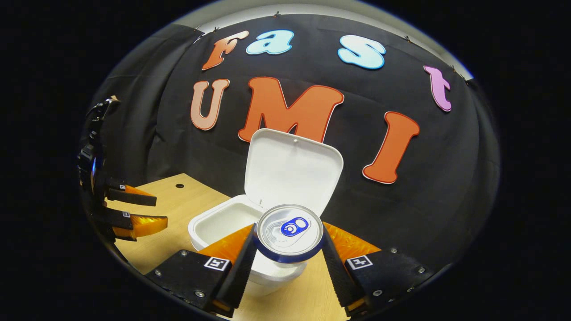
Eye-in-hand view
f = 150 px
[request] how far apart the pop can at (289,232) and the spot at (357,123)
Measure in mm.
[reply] approximately 393 millimeters
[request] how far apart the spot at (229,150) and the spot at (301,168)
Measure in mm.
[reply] approximately 395 millimeters
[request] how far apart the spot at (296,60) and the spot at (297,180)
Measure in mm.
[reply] approximately 437 millimeters
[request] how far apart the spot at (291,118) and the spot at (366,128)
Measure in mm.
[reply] approximately 232 millimeters
